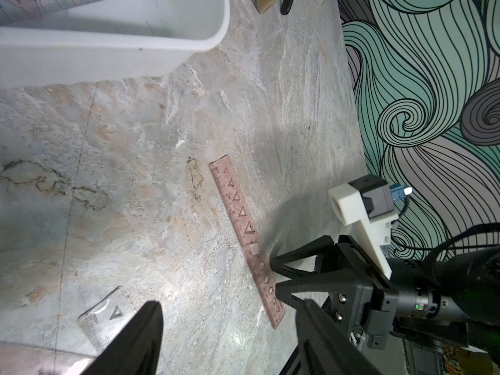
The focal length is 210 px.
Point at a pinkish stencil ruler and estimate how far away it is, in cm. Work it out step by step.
Pixel: (238, 214)
Edge pixels: (218, 159), (281, 320)
Size in pixels = sqrt((281 - 218)^2 + (320 - 159)^2) = 173 px
Actual size ≈ 21.0 cm
Distance from the camera = focal length * actual size / size in pixels = 210 * 21.0 / 173 = 25.5 cm
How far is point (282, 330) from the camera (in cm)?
27.6
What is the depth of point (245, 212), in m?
0.247
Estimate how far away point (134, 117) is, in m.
0.171
